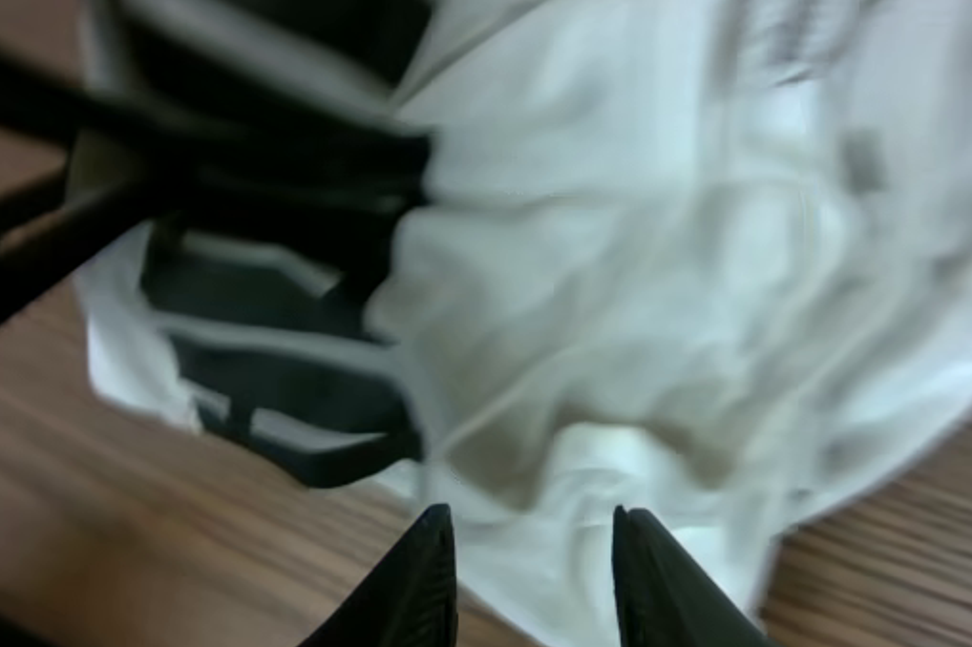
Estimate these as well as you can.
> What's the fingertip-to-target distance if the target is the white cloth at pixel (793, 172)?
Around 10.6 cm, I'd say.
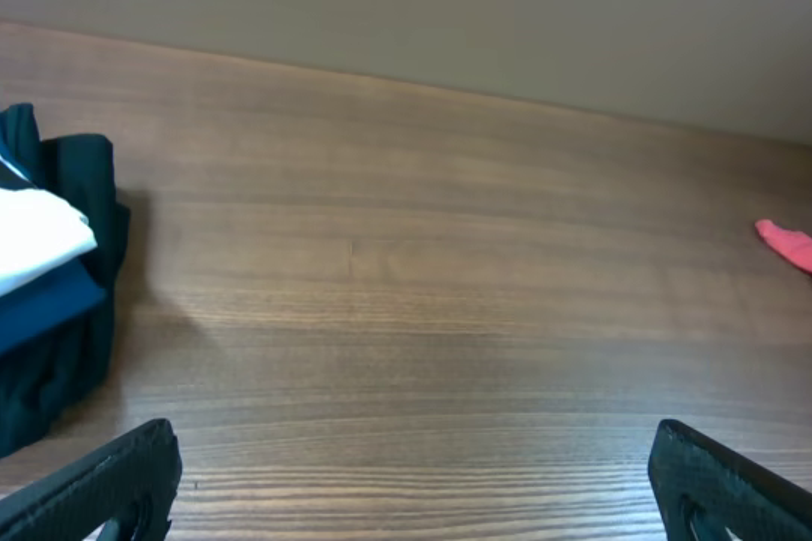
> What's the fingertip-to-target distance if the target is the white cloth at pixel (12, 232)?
Around 30.5 cm, I'd say.
